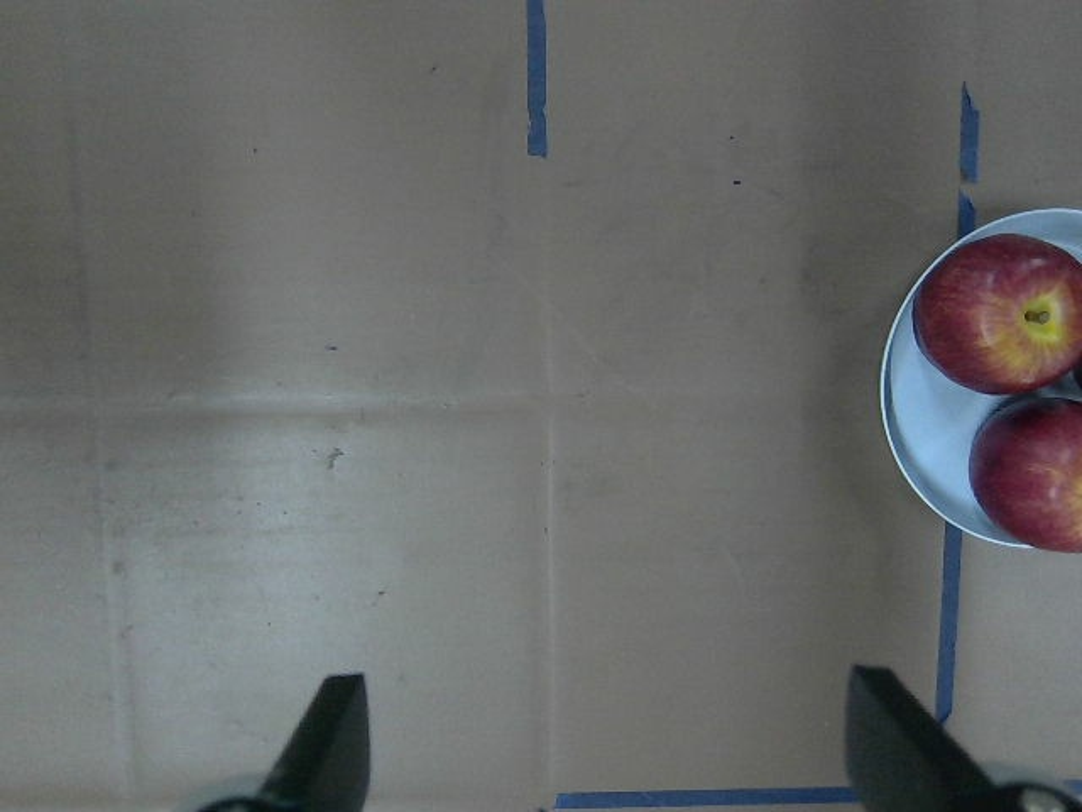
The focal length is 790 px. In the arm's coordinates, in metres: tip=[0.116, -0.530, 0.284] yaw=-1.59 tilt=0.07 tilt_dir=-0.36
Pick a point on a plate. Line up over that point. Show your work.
Plate: at (922, 440)
Where the gripper would land: (559, 491)
Gap right in the picture: about 0.201 m
Gap up in the picture: about 0.025 m
Picture right, in the arm's axes = (cos(yaw), sin(yaw)) = (cos(-1.59), sin(-1.59)) = (-0.019, -1.000)
Picture up, in the arm's axes = (-sin(yaw), cos(yaw)) = (1.000, -0.019)
Move = gap right * picture right + gap up * picture up = 0.201 * (-0.019, -1.000) + 0.025 * (1.000, -0.019) = (0.021, -0.201) m
Target = tip + move = (0.116, -0.530) + (0.021, -0.201) = (0.137, -0.731) m
Length of the move = sqrt(0.021^2 + (-0.201)^2) = 0.202 m
Lined up before the move (within 0.02 m)? 0.202 >= 0.02, so no
